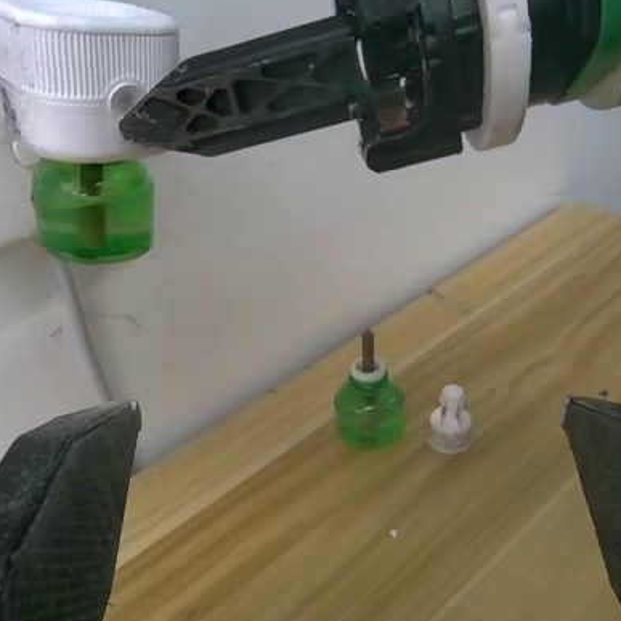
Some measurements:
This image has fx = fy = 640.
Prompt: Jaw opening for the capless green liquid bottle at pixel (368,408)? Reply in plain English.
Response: That'd be about 3.6 cm.

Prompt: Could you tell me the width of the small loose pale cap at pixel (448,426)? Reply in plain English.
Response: I'd say 2.6 cm.

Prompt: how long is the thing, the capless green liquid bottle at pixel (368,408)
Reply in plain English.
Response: It comes to about 7.2 cm.

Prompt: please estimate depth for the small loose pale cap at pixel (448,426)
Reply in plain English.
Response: Approximately 37.4 cm.

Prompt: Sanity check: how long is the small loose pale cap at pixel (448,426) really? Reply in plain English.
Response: I'd put the small loose pale cap at pixel (448,426) at 4.3 cm.

